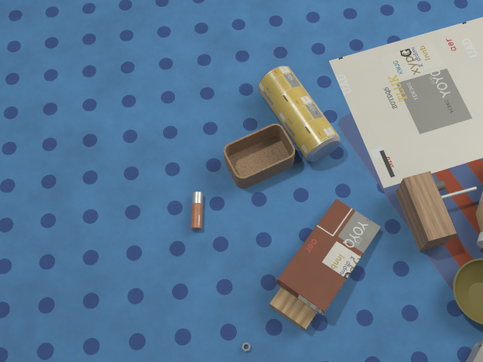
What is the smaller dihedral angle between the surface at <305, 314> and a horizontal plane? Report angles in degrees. 0°
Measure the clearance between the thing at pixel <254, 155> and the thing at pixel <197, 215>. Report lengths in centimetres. 5 centimetres
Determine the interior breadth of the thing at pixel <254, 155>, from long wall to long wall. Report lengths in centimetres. 5 centimetres
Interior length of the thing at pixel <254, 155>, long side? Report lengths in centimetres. 8 centimetres
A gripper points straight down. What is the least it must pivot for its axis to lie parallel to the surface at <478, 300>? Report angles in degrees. 90°
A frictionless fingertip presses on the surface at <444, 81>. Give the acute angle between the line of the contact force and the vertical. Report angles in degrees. 0°
